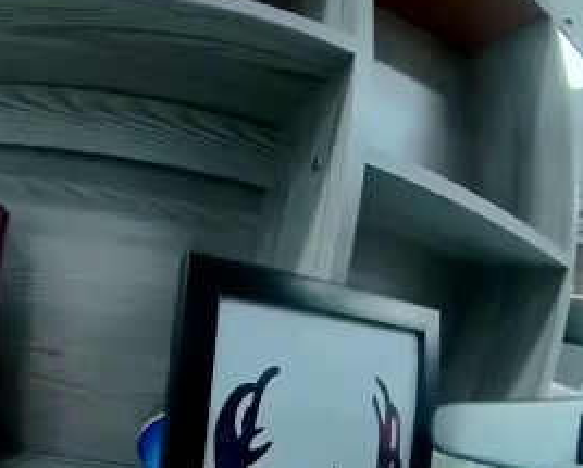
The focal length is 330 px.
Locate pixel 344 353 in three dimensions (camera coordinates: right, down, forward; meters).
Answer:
(0.027, 0.055, 0.154)

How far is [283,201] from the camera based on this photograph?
0.845ft

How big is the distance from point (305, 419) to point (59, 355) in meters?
0.219

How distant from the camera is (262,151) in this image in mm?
297

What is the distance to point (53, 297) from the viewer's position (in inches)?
8.72

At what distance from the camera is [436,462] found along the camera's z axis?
0.792ft

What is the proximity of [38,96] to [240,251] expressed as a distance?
0.218m

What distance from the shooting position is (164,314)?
257 millimetres

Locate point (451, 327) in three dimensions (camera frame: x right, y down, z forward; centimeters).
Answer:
(18.9, 9.7, 37.8)

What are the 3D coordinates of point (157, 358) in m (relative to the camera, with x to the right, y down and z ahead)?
(-0.111, 0.104, 0.249)

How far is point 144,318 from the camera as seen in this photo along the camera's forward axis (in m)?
0.250

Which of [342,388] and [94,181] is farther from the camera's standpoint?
[94,181]

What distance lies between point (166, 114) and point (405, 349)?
243 millimetres

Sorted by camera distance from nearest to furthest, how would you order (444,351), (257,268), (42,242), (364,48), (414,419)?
(257,268) → (414,419) → (364,48) → (42,242) → (444,351)

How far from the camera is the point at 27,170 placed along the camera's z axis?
22.4 cm

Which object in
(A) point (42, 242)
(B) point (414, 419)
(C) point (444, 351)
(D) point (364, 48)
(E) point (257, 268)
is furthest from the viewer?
(C) point (444, 351)

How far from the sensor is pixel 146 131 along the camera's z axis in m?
0.257

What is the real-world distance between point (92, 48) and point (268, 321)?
21.0 centimetres

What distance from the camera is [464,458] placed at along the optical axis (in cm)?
12.5

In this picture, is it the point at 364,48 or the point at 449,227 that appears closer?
the point at 364,48

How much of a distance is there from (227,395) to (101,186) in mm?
217

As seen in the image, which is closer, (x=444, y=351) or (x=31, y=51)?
(x=31, y=51)

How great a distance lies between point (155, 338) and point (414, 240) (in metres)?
0.265
